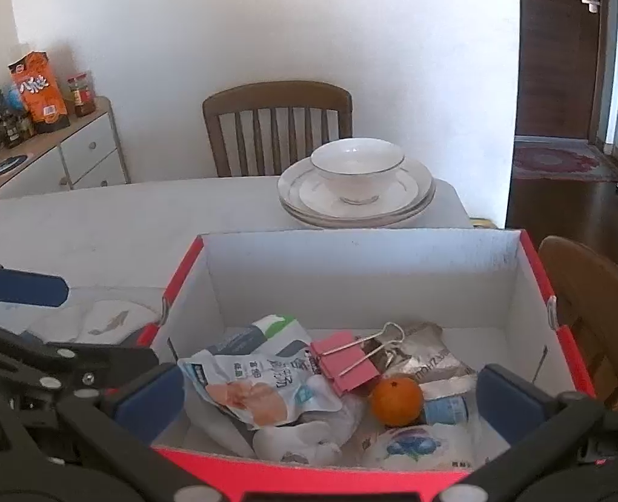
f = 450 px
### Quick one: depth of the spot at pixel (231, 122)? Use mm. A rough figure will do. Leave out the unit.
1319

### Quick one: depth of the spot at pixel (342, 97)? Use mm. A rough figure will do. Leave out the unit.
1145

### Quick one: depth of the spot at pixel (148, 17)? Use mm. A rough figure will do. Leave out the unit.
1190

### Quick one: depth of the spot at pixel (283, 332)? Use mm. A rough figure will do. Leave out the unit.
356

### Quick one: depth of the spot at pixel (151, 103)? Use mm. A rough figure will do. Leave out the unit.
1348

